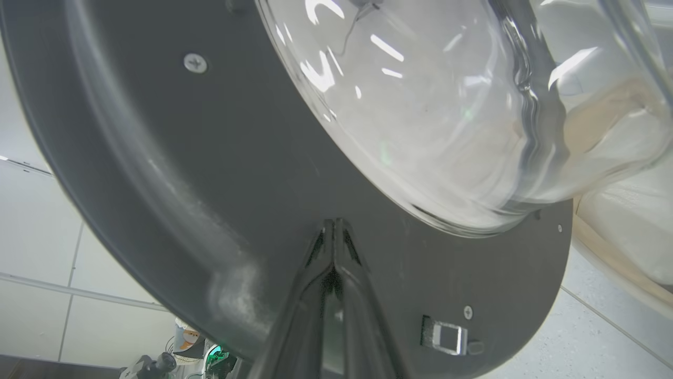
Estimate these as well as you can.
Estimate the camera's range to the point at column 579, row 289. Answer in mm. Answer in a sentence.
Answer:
Along the camera's viewing axis, the point at column 579, row 289 is 419mm out.
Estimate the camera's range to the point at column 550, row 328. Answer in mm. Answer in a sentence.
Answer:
Along the camera's viewing axis, the point at column 550, row 328 is 429mm out.
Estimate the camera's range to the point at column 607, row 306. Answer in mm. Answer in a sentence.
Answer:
Along the camera's viewing axis, the point at column 607, row 306 is 383mm out.
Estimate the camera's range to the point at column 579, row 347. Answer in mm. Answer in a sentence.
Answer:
Along the camera's viewing axis, the point at column 579, row 347 is 389mm out.
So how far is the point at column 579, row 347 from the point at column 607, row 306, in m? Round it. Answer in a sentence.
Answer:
The direct distance between the point at column 579, row 347 and the point at column 607, row 306 works out to 0.08m.
